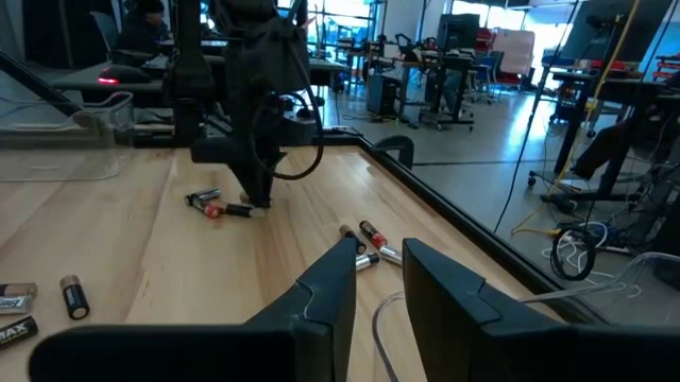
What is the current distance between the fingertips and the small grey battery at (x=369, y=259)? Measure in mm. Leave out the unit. 275
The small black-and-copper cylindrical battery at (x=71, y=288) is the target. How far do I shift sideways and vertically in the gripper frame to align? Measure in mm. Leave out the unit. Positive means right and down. [-242, 123]
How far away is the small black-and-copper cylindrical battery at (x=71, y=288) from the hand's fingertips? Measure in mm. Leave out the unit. 309
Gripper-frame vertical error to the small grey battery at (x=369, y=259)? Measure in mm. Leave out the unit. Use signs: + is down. 145
